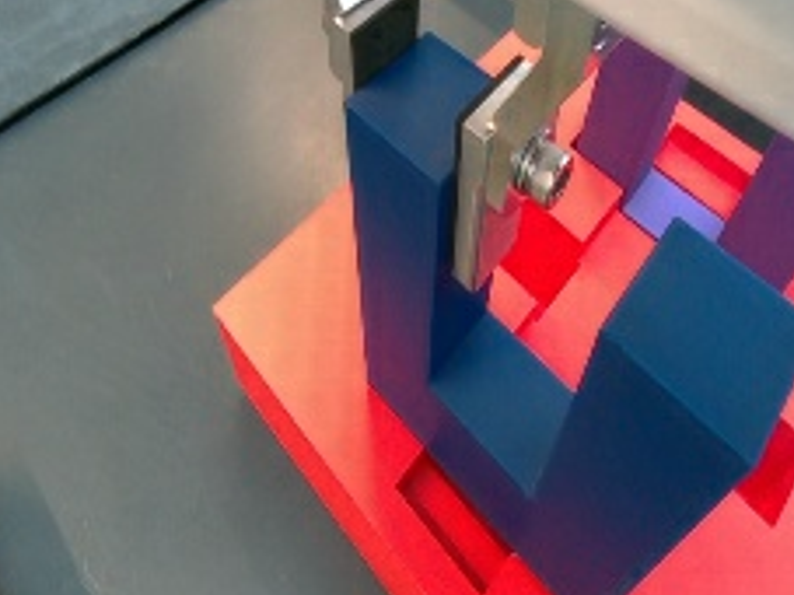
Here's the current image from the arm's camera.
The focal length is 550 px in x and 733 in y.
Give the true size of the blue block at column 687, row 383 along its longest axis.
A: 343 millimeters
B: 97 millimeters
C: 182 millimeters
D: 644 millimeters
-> B
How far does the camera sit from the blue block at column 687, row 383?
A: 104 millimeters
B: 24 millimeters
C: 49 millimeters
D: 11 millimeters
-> A
